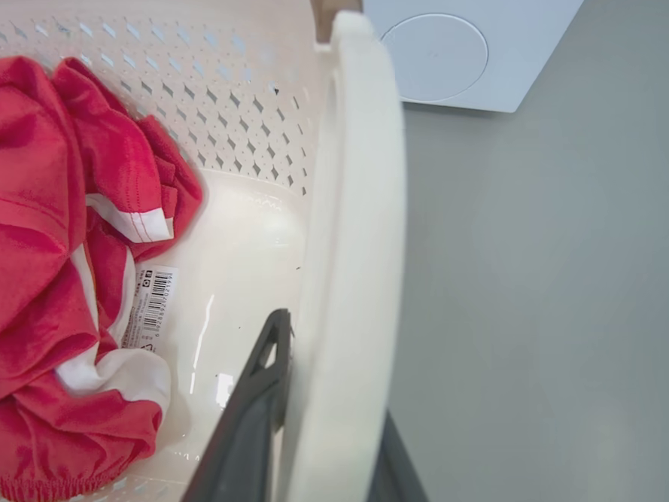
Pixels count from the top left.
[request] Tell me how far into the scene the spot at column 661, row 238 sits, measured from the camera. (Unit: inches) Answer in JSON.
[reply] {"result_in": 8}
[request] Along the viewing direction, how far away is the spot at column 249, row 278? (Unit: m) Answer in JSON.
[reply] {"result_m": 0.20}
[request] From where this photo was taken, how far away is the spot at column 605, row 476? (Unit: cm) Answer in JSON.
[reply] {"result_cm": 17}
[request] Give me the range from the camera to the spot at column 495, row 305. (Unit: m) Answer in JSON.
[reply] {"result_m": 0.20}
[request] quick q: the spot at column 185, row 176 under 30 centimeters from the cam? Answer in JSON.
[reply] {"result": true}
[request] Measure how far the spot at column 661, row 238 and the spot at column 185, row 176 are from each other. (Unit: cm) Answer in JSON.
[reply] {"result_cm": 25}
